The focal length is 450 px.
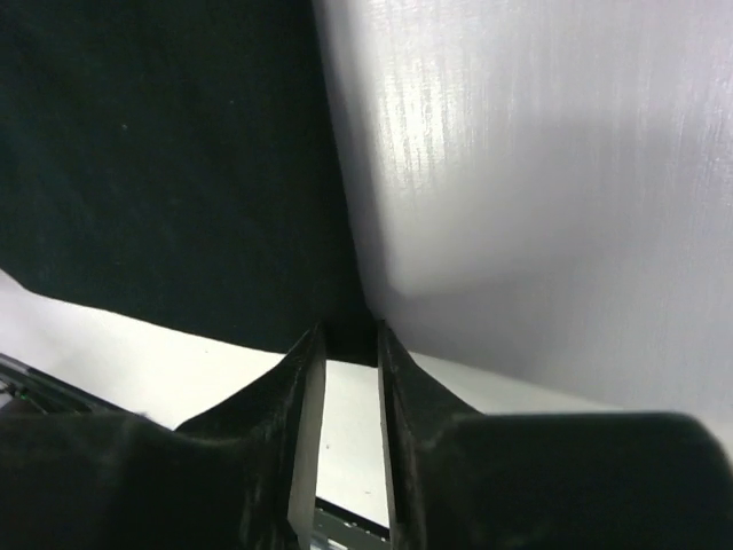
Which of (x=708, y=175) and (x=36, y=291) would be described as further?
(x=36, y=291)

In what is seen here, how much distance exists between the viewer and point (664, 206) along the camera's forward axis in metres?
0.08

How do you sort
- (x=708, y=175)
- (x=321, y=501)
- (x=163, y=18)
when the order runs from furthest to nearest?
(x=321, y=501)
(x=163, y=18)
(x=708, y=175)

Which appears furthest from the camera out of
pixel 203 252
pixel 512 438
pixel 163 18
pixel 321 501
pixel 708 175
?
pixel 321 501

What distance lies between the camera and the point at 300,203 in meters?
0.13

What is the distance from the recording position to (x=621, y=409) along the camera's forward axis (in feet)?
0.39

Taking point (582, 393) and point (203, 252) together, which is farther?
point (203, 252)

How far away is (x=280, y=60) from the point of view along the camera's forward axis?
10.5 cm

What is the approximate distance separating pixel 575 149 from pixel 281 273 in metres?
0.10

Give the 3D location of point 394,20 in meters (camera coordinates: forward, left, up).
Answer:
(0.087, -0.005, 0.050)

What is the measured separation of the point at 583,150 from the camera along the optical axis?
0.280 ft

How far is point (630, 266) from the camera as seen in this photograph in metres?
0.10

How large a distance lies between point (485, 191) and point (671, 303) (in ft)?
0.15

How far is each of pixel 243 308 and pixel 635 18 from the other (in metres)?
0.15

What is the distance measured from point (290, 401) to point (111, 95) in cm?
11.8

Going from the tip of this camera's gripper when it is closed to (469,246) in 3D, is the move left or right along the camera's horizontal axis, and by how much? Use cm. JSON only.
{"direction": "right", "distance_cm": 3.1}

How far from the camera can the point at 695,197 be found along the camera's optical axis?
8.1cm

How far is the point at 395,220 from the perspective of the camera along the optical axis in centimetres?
11.7

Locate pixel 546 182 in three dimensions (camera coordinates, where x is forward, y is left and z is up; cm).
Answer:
(9.2, -3.7, 2.0)

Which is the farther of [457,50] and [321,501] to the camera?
[321,501]

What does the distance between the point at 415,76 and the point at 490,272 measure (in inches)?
1.96

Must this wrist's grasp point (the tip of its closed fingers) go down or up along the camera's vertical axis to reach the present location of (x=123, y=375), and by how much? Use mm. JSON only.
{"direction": "down", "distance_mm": 48}

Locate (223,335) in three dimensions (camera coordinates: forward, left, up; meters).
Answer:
(0.197, 0.064, -0.025)

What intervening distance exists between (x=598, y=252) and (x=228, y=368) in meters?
0.18

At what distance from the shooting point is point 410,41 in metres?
0.09

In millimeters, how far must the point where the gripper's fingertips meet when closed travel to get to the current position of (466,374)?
39

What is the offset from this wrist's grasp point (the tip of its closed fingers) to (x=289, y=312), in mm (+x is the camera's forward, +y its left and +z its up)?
(13, 23, 7)
